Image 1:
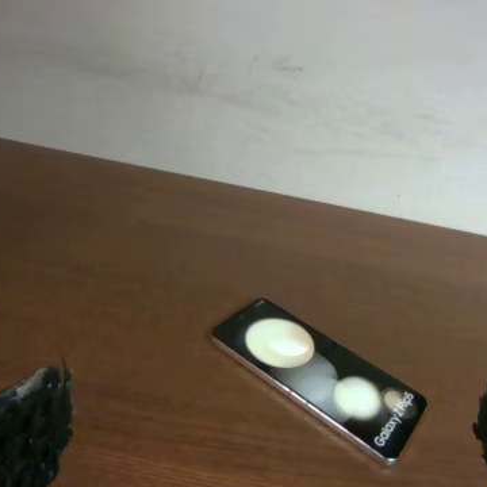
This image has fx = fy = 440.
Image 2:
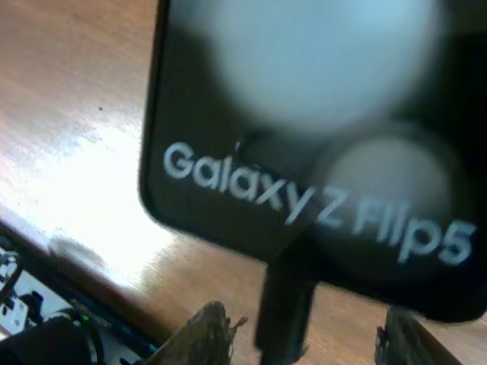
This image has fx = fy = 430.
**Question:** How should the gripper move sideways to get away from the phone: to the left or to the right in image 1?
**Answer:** Left

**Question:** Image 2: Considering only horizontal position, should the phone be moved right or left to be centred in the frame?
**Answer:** Left

